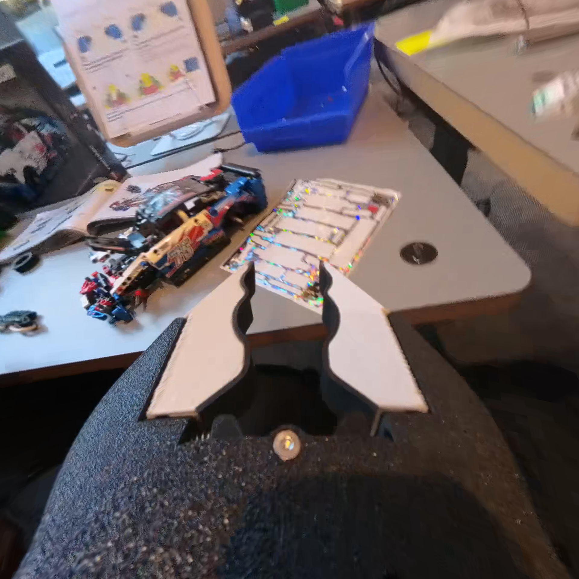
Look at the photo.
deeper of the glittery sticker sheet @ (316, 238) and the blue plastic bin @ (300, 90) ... The blue plastic bin
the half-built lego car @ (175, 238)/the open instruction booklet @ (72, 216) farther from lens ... The open instruction booklet
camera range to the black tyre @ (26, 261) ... 46.5 cm
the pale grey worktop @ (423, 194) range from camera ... 30.1 cm
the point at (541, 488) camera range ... 29.7 cm
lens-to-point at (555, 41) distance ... 27.1 cm
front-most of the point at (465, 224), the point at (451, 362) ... The point at (465, 224)
